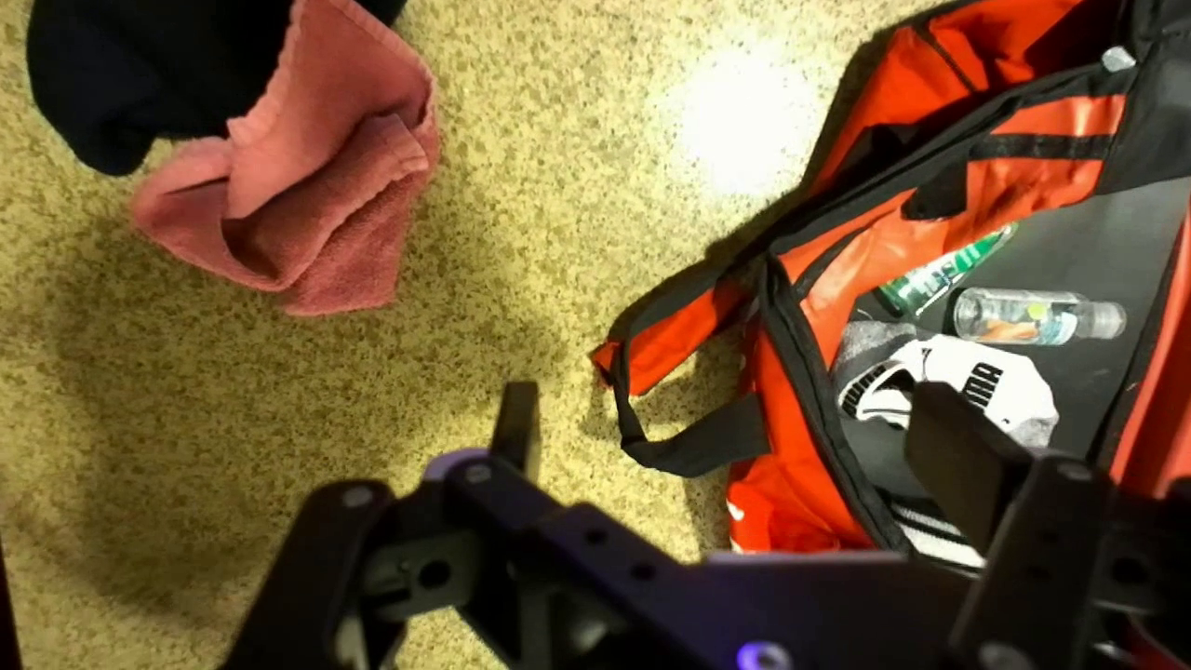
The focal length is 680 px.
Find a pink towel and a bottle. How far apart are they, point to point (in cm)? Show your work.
Pink towel: at (274, 203), depth ~ 38.3 cm
Bottle: at (1002, 314), depth ~ 43.2 cm
Offset across the image ~ 44.2 cm
Depth offset = 43.2 - 38.3 = 4.9 cm
Straight-line distance = sqrt(offset across the image**2 + depth offset**2) = sqrt(44.2**2 + 4.9**2) = 44.5 cm
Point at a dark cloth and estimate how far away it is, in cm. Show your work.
Position in the image: (151, 68)
Edges: (32, 87), (264, 87)
Size in the image = 264 - 32 = 232 px
True size ~ 12.6 cm
Depth = focal length * true size / size in the image = 680 * 12.6 / 232 = 36.9 cm
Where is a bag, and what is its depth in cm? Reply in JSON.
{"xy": [1019, 127], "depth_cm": 36.5}
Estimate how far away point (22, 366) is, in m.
0.445
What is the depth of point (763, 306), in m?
0.379
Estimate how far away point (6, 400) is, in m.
0.449
